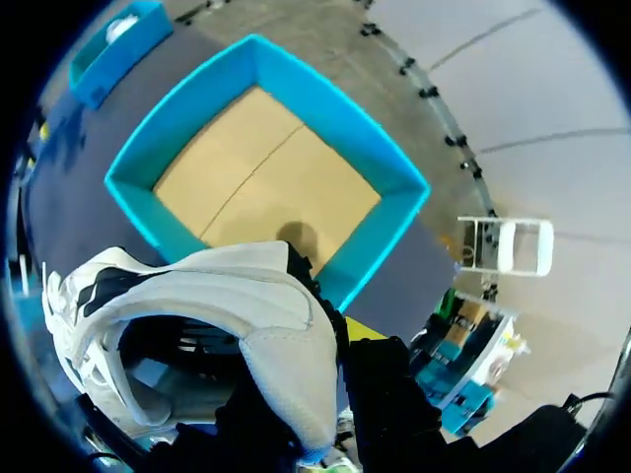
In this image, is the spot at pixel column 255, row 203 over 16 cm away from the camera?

yep

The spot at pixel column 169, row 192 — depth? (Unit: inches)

11.4 in

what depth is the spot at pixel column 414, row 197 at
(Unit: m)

0.289 m

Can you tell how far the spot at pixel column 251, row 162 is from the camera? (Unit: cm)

33.0 cm

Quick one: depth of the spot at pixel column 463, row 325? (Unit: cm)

98.9 cm

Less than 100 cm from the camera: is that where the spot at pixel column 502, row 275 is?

nope

